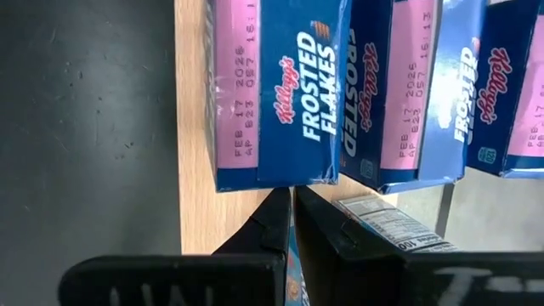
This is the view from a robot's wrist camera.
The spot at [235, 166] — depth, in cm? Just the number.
8.5

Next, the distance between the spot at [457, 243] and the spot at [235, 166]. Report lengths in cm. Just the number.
190.2

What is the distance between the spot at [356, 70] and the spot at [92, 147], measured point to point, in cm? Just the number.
21.1

